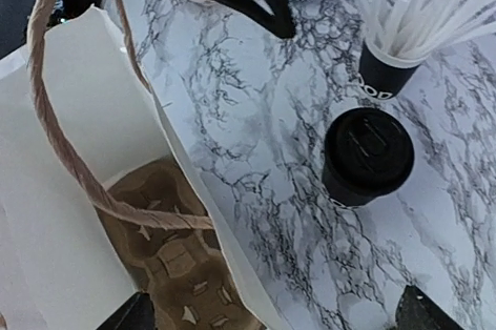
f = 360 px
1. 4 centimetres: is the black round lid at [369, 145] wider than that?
yes
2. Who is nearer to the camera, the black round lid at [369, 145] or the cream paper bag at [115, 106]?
cream paper bag
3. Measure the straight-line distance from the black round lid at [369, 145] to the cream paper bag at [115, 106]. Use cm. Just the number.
22.3
